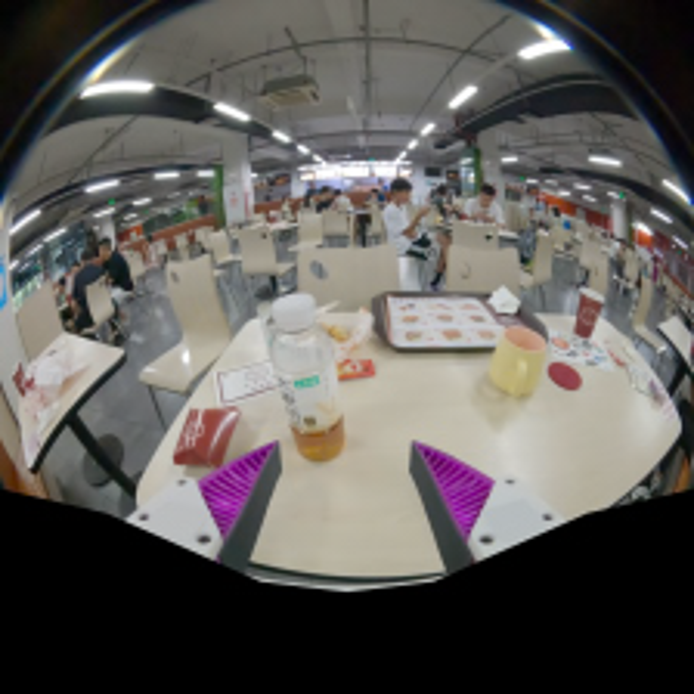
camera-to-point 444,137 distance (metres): 5.44
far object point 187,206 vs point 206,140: point 187,206
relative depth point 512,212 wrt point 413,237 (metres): 2.65
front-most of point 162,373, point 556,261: point 162,373
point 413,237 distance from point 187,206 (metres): 7.17
